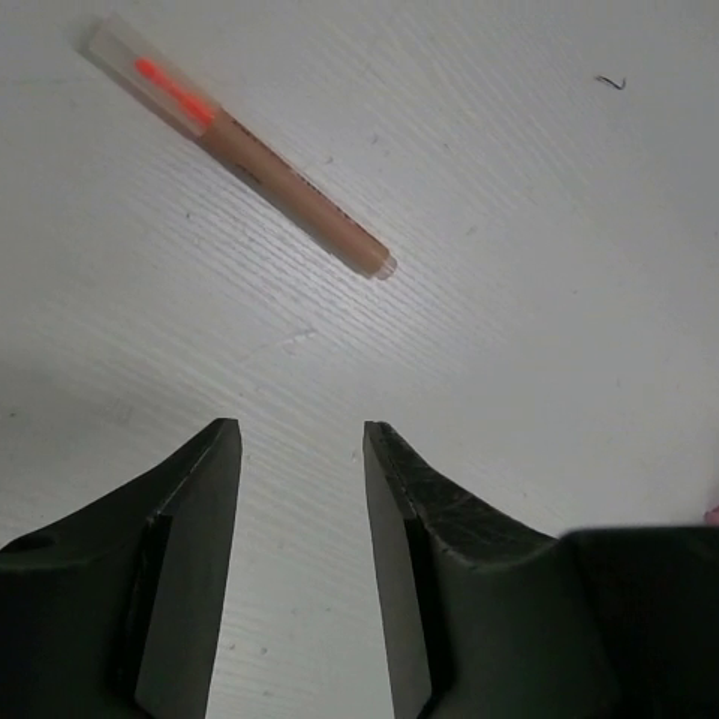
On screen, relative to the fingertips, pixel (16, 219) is higher.
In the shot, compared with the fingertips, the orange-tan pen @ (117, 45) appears higher.
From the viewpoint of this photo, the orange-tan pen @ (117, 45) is 170 mm away.
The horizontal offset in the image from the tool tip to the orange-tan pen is 54 mm left.
